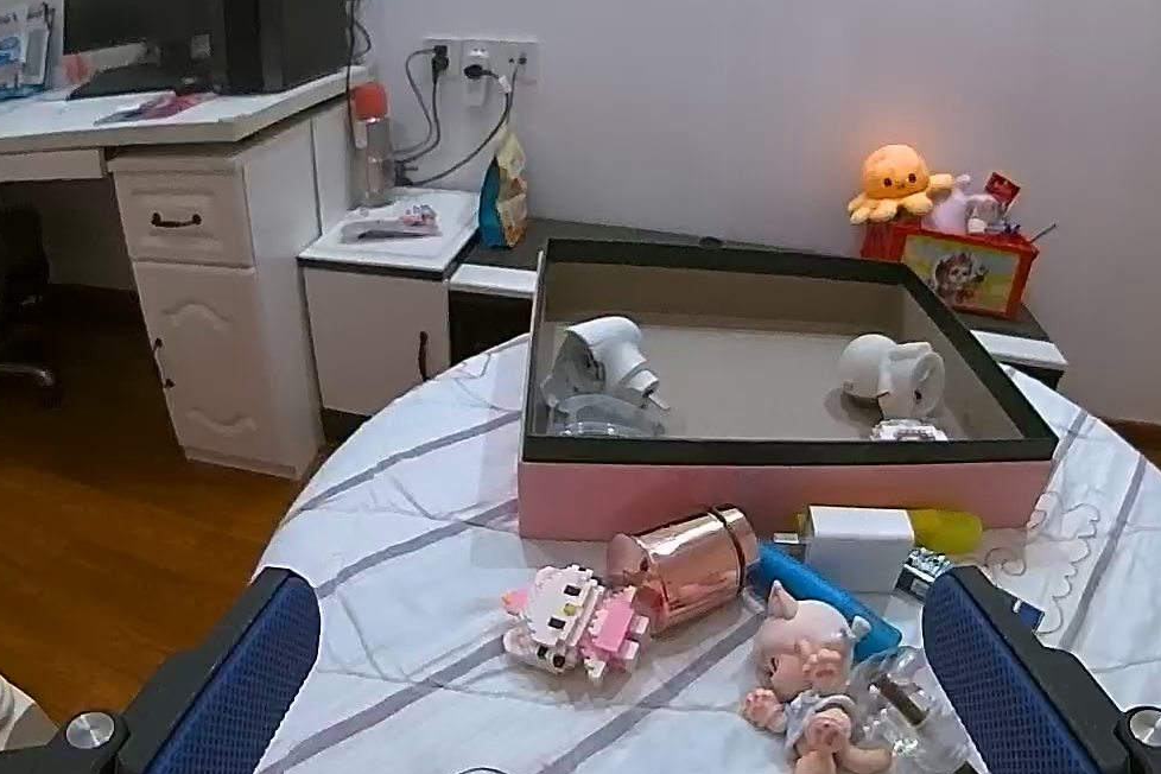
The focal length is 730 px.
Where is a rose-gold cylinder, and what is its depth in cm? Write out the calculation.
Pixel: (687, 569)
Endpoints: (624, 587), (756, 552)
Size in pixels = √((756 − 624)² + (587 − 552)²) = 137 px
Physical size ≈ 5.7 cm
Distance from the camera = focal length × physical size ÷ size in pixels = 730 × 5.7 ÷ 137 = 30.4 cm
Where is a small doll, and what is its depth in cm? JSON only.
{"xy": [806, 645], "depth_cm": 25.5}
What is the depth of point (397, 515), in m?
0.340
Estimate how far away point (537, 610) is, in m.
0.274
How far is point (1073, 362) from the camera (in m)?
1.587
